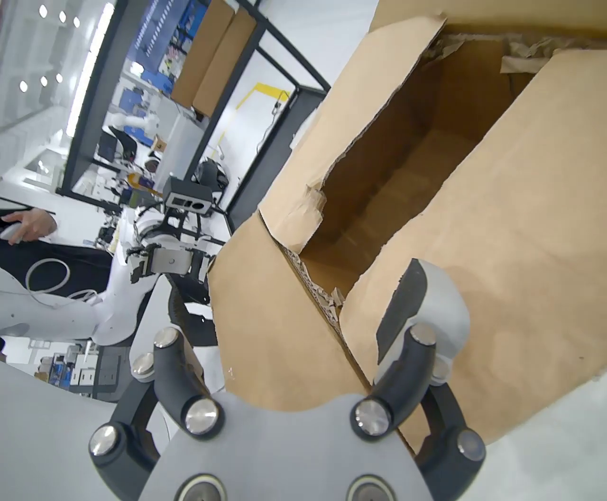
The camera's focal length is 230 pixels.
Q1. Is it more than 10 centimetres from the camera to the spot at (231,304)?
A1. Yes

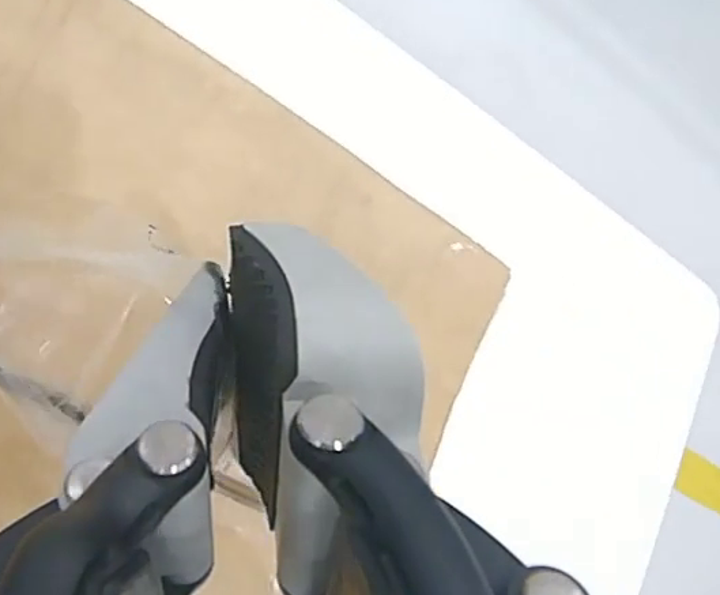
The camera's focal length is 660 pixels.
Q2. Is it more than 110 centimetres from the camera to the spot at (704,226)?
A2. Yes

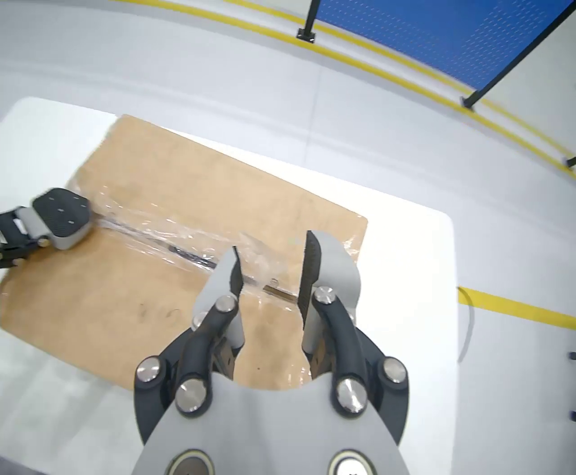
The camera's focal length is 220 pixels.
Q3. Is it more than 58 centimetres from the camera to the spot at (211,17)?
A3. Yes

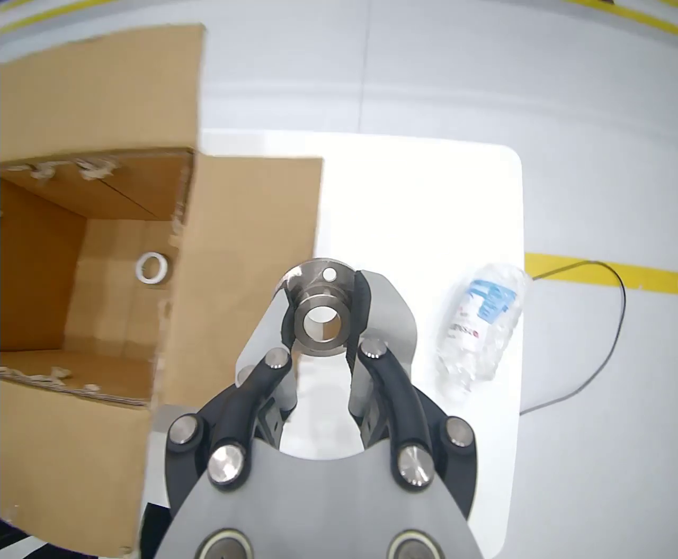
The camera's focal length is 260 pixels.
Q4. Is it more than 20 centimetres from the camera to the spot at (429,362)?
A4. Yes

